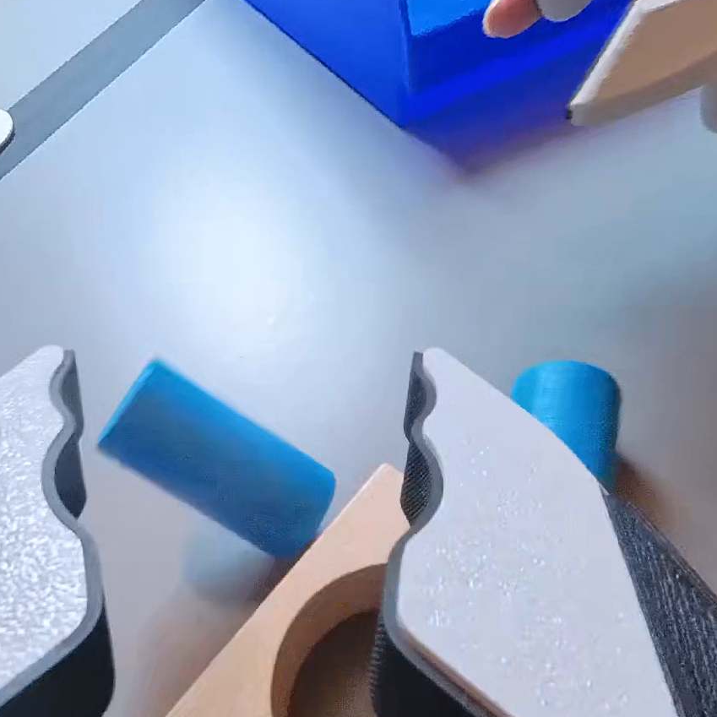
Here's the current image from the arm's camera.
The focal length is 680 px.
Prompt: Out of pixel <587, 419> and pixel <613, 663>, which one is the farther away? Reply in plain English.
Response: I'd go with pixel <587, 419>.

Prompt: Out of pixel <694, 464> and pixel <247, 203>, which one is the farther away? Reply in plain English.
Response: I'd go with pixel <247, 203>.

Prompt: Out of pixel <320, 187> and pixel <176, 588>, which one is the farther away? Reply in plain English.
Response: I'd go with pixel <320, 187>.

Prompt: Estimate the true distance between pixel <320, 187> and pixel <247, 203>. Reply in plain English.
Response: ~34 mm

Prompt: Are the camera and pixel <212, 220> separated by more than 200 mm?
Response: yes

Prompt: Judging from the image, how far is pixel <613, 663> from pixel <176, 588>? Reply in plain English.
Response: Roughly 150 mm in a straight line.

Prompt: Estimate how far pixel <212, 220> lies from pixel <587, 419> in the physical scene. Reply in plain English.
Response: 184 mm

